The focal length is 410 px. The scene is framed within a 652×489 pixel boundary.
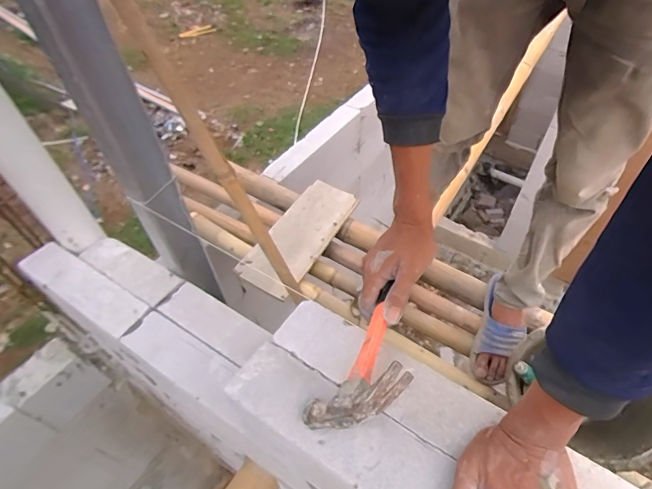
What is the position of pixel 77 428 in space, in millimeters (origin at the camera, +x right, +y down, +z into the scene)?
(-735, 551, 1288)

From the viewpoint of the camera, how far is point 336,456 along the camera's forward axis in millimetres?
408

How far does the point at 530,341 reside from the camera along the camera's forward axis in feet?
2.578

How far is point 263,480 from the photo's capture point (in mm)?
863

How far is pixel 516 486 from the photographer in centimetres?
34.5

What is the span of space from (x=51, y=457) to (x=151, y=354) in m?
0.858

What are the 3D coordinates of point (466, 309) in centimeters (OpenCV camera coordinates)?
(37.4, 17.2, 104.1)

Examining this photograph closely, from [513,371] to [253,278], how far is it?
65.7 centimetres

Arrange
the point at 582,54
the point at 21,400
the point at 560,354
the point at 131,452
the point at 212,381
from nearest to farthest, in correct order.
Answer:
the point at 560,354 < the point at 582,54 < the point at 212,381 < the point at 21,400 < the point at 131,452

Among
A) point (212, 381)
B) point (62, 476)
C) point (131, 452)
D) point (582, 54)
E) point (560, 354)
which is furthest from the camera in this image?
point (131, 452)

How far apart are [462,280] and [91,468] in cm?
135.0

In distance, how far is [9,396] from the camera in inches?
43.54

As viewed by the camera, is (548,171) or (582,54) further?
(548,171)

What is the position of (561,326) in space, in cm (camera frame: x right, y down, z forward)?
(18.5, 6.4, 30.1)

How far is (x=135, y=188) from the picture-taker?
25.31 inches

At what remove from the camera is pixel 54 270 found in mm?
843

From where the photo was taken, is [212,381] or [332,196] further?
[332,196]

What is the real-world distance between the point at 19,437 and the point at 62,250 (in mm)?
608

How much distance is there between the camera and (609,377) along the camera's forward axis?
26.5 cm

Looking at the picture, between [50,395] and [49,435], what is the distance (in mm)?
146

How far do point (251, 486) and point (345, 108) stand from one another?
60.81 inches

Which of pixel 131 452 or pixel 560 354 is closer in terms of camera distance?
pixel 560 354

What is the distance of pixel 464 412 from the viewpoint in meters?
0.430
